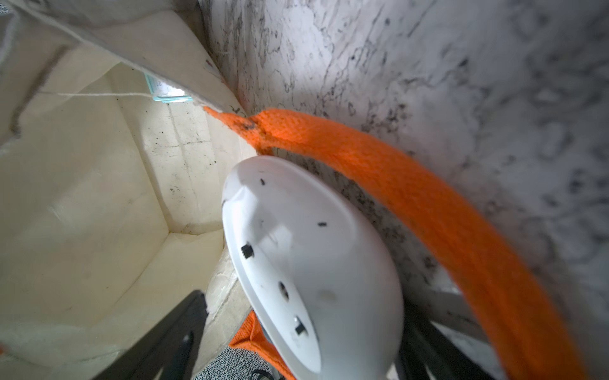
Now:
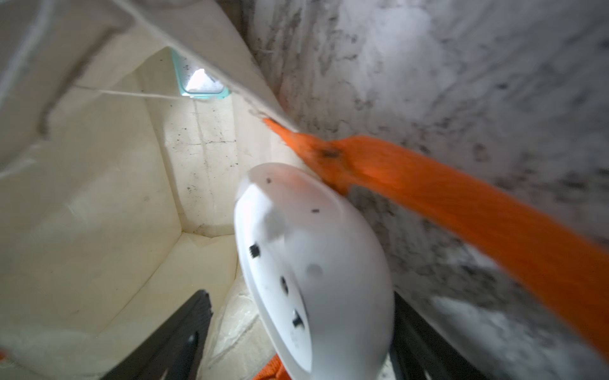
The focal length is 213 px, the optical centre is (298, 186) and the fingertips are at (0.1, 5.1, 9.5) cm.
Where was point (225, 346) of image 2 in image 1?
[208, 321]
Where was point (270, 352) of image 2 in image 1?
[242, 317]
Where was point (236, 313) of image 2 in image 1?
[215, 290]
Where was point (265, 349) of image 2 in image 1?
[238, 315]
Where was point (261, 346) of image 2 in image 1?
[235, 314]
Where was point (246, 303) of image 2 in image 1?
[222, 279]
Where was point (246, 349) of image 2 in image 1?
[224, 319]
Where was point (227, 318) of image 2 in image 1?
[208, 296]
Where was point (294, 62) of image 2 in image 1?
[243, 59]
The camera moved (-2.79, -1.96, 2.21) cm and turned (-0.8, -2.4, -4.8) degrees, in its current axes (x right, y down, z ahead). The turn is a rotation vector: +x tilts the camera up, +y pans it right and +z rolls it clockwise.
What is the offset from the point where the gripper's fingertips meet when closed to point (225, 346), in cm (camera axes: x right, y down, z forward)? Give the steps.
In image 1: (208, 321)
Lens distortion: small
With the camera's turn undone = (208, 321) rotated by (0.8, 2.4, 4.8) degrees = (209, 307)
Disparity in y = 307 - 346 = -39 px
Pixels from centre = 307 - 186 = 121 px
Depth = (focal length × move down - pixels from centre × move ahead) / disparity = (213 × (-1.96) - 121 × 2.21) / (-39) = (-417.48 - 267.41) / (-39) = -684.89 / (-39) = 17.6 cm
Right of the camera ≈ -5.9 cm
Down from the camera ≈ 12.4 cm
From the fingertips = (right, down, depth) - fingertips = (-5.9, 12.4, 17.6) - (0.1, 5.1, 9.5) = (-6.0, 7.3, 8.1) cm
Between the fingers? no
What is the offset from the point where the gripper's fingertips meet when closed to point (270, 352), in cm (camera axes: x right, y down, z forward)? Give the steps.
In image 1: (242, 317)
Lens distortion: small
With the camera's turn undone = (242, 317) rotated by (0.8, 2.4, 4.8) degrees = (241, 307)
Disparity in y = 307 - 352 = -45 px
Pixels from centre = 307 - 186 = 121 px
Depth = (focal length × move down - pixels from centre × move ahead) / disparity = (213 × (-1.96) - 121 × 2.21) / (-45) = (-417.48 - 267.41) / (-45) = -684.89 / (-45) = 15.2 cm
Right of the camera ≈ -2.0 cm
Down from the camera ≈ 11.1 cm
From the fingertips = (right, down, depth) - fingertips = (-2.0, 11.1, 15.2) - (0.1, 5.1, 9.5) = (-2.1, 6.0, 5.7) cm
Between the fingers? no
